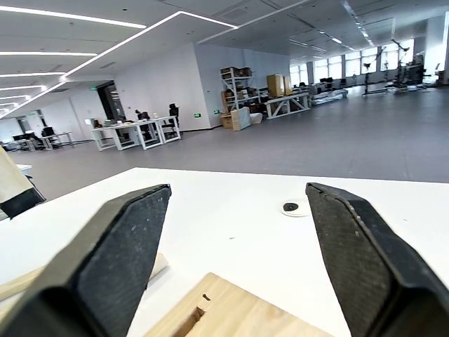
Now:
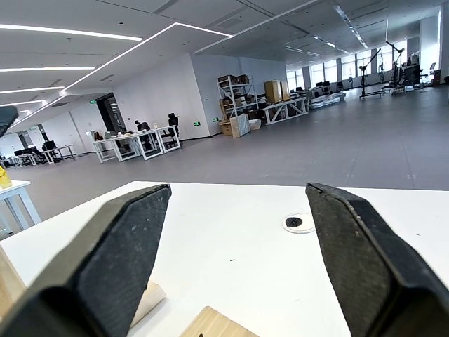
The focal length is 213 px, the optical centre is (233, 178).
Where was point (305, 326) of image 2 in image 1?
[297, 292]
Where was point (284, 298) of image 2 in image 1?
[279, 270]
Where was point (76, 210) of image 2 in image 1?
[79, 192]
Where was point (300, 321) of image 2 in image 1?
[293, 288]
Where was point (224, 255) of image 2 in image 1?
[224, 234]
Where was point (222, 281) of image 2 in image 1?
[222, 255]
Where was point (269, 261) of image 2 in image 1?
[267, 240]
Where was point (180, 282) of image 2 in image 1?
[183, 256]
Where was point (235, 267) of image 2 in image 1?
[234, 244]
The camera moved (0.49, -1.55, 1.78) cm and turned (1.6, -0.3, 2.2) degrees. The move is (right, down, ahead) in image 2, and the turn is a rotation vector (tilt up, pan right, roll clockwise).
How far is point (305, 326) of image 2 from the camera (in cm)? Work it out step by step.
Same point in image 1: (297, 292)
Lens distortion: small
With the camera's turn undone = (297, 292) rotated by (-1.6, 0.3, -2.2) degrees = (304, 297)
Disparity in y = 297 - 326 = -29 px
Pixels from centre = 297 - 178 = 119 px
Depth = (focal length * move down - pixels from centre * move ahead) / disparity = (213 * (-1.55) - 119 * 1.78) / (-29) = (-330.15 - 211.82) / (-29) = -541.97 / (-29) = 18.7 cm
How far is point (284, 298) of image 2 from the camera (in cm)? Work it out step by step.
Same point in image 1: (279, 270)
Lens distortion: small
With the camera's turn undone = (279, 270) rotated by (-1.6, 0.3, -2.2) degrees = (284, 275)
Disparity in y = 275 - 298 = -23 px
Pixels from centre = 275 - 178 = 97 px
Depth = (focal length * move down - pixels from centre * move ahead) / disparity = (213 * (-1.55) - 97 * 1.78) / (-23) = (-330.15 - 172.66) / (-23) = -502.81 / (-23) = 21.9 cm
